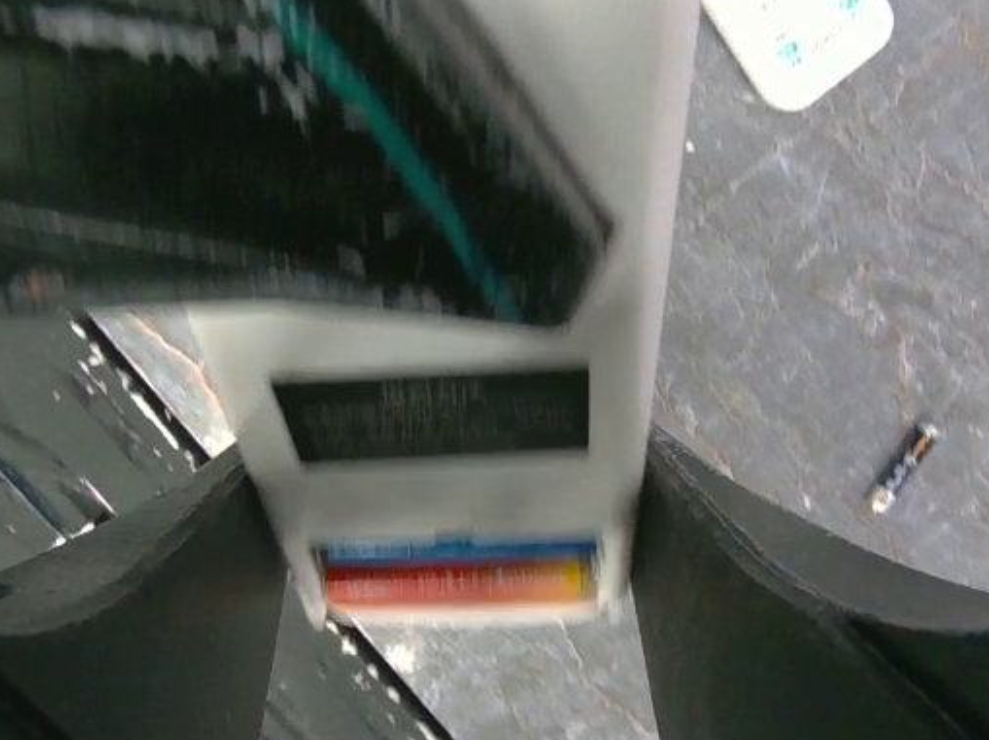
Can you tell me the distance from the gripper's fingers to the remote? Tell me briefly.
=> Roughly 21.3 centimetres.
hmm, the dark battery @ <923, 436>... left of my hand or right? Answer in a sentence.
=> The answer is right.
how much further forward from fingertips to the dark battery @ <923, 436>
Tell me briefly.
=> 10.5 centimetres from the fingertips.
